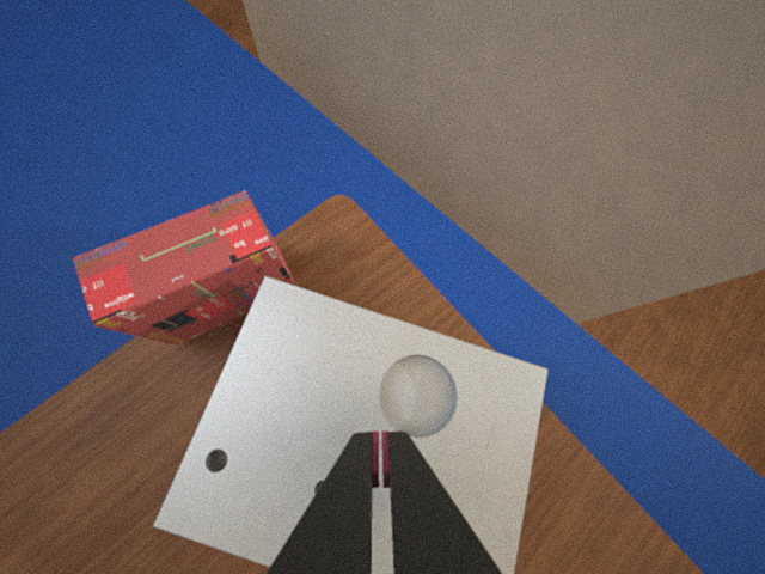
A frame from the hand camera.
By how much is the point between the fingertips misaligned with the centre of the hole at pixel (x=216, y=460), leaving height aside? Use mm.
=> Approx. 72 mm.
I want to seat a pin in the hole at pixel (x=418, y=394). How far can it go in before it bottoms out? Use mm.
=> Approx. 9 mm.
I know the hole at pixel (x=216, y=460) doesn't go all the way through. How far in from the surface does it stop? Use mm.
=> Approx. 11 mm.
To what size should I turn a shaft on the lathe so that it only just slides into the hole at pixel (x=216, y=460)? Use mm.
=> Approx. 10 mm.
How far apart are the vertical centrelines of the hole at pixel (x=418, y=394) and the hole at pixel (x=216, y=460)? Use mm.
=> Approx. 97 mm.
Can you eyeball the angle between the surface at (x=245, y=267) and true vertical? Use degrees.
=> Approx. 1 degree.
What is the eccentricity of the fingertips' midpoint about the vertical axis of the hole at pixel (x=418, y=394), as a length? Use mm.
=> Approx. 25 mm.
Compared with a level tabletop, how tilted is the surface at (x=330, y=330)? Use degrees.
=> Approx. 0 degrees.
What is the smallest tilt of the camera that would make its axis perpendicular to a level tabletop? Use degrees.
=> Approx. 17 degrees.
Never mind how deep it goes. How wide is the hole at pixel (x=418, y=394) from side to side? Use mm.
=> Approx. 39 mm.
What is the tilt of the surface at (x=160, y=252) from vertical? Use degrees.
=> Approx. 90 degrees.
